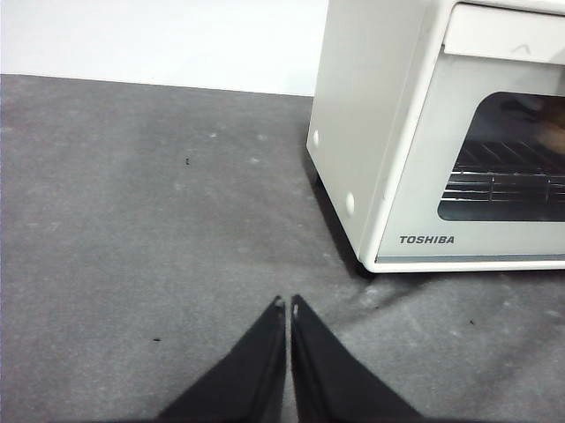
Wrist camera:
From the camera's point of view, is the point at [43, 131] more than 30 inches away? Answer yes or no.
no
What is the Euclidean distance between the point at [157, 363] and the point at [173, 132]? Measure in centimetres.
approx 34.5 centimetres
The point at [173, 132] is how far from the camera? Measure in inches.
It's about 20.2 inches away.
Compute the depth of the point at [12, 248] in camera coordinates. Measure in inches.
Roughly 11.8 inches from the viewpoint.
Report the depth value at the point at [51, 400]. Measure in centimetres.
I'd say 20.8 centimetres.
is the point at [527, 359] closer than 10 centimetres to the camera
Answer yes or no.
no
